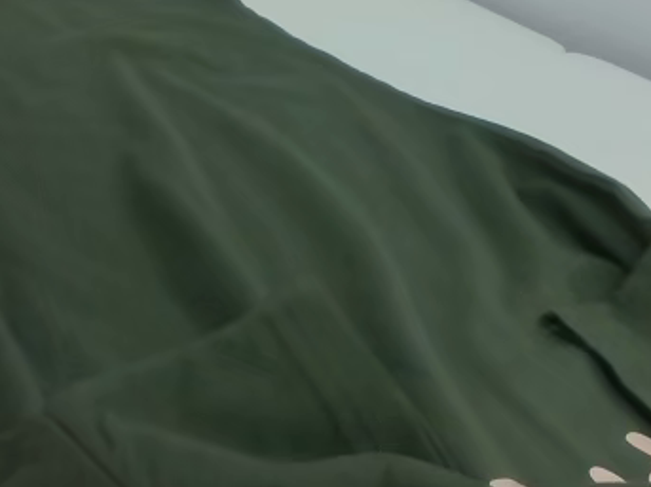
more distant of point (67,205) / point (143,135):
point (143,135)
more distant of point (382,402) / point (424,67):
point (424,67)
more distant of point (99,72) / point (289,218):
point (99,72)
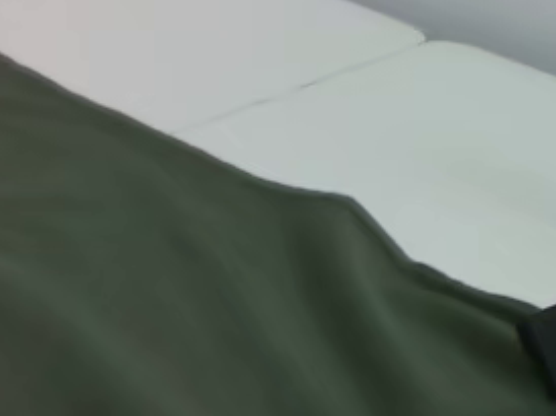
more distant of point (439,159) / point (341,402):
point (439,159)
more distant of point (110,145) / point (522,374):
point (110,145)
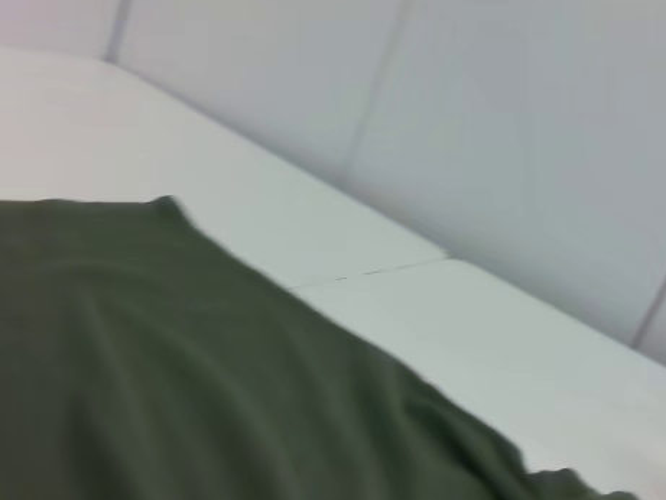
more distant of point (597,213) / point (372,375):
point (597,213)
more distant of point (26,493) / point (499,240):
point (499,240)
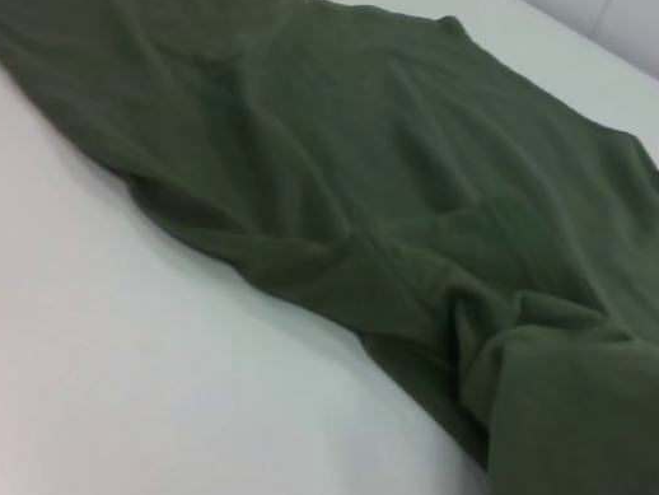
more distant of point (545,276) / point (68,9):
point (68,9)
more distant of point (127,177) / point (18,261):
point (127,177)
